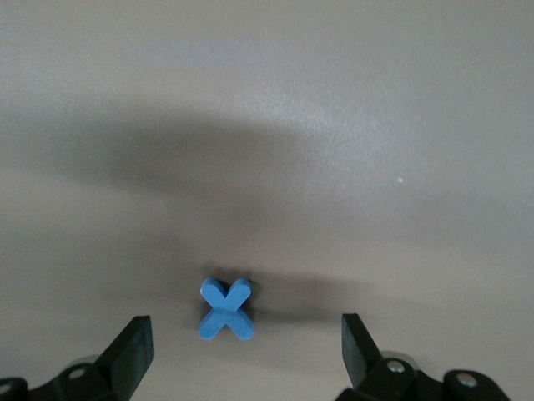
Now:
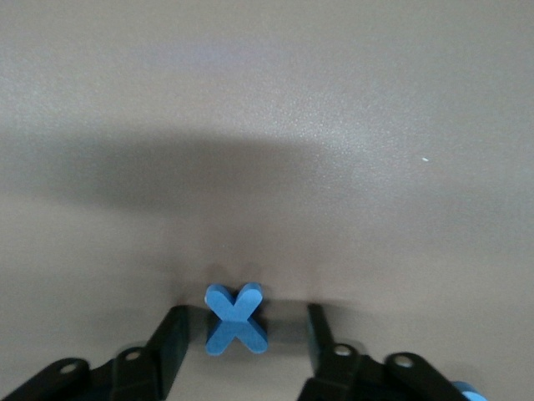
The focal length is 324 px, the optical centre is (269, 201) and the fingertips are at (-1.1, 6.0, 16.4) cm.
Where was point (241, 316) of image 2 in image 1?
[231, 307]
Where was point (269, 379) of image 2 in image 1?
[256, 358]
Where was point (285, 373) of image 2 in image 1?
[270, 352]
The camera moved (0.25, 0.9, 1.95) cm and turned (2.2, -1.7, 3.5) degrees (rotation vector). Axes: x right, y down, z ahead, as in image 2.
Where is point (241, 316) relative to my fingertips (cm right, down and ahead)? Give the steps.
In image 1: (231, 307)
Lens distortion: small
Without the rotation = (231, 307) rotated by (-2.2, 1.7, -3.5) degrees = (247, 322)
Disparity in x = 247 − 241 = 6 px, too small to triangulate
Depth ≈ 14.2 cm
Right of the camera = (x − centre x) × depth ÷ focal length = (241 − 269) × 14.2 ÷ 324 = -1.2 cm
Down from the camera = (y − centre y) × depth ÷ focal length = (316 − 201) × 14.2 ÷ 324 = 5.0 cm
Offset = (right, down, depth) − fingertips = (-1.2, 5.0, 14.2) − (-1.1, 6.0, 16.4) = (-0.1, -1.0, -2.2) cm
Would the fingertips close on that exact spot? maybe
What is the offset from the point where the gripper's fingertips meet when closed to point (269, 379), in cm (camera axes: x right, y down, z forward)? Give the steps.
In image 1: (256, 358)
Lens distortion: small
Without the rotation = (256, 358) rotated by (-2.2, 1.7, -3.5) degrees = (276, 374)
Disparity in x = 276 − 269 = 7 px, too small to triangulate
Depth ≈ 15.2 cm
Right of the camera = (x − centre x) × depth ÷ focal length = (269 − 269) × 15.2 ÷ 324 = 0.0 cm
Down from the camera = (y − centre y) × depth ÷ focal length = (379 − 201) × 15.2 ÷ 324 = 8.4 cm
Offset = (right, down, depth) − fingertips = (0.0, 8.4, 15.2) − (-1.1, 6.0, 16.4) = (1.1, 2.4, -1.2) cm
Would the fingertips close on that exact spot? no
